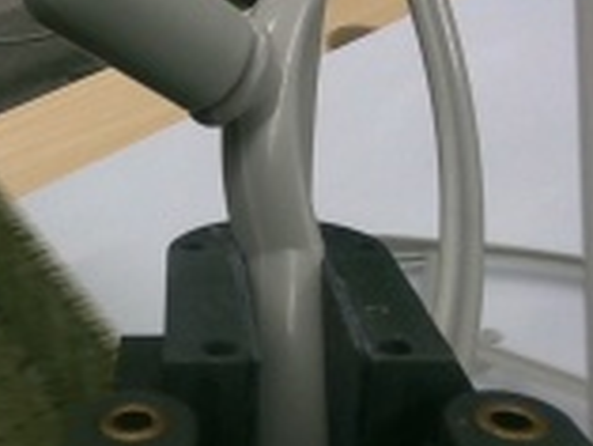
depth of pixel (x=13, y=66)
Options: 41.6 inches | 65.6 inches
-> 65.6 inches
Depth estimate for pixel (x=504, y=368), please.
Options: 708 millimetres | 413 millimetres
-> 413 millimetres
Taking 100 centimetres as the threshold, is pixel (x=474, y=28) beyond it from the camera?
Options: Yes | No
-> No
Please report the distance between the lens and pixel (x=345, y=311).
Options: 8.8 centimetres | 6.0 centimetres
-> 8.8 centimetres
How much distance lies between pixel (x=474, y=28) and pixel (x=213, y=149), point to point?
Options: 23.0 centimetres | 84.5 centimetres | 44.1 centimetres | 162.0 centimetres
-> 23.0 centimetres
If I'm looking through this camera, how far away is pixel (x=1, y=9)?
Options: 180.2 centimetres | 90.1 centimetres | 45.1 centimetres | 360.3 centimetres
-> 180.2 centimetres
